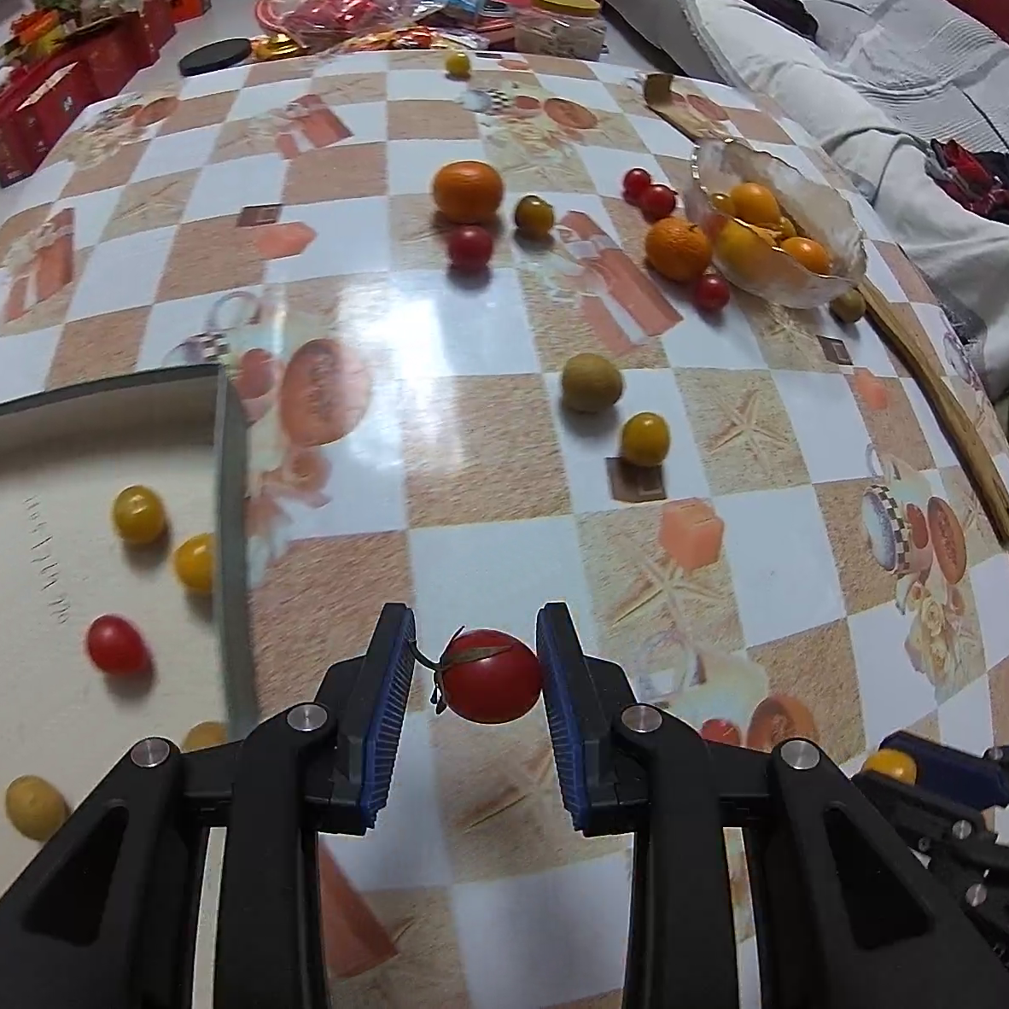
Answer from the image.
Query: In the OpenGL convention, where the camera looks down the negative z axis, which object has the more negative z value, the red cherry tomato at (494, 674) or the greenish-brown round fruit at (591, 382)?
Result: the greenish-brown round fruit
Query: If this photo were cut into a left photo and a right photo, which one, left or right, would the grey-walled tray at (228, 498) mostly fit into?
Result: left
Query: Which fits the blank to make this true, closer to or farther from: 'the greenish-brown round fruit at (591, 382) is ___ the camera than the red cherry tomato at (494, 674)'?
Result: farther from
